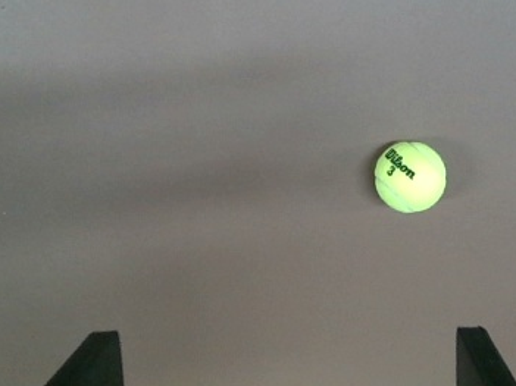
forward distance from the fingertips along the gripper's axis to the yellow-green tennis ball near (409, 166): 360 mm
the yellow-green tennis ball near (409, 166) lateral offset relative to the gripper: 90 mm right
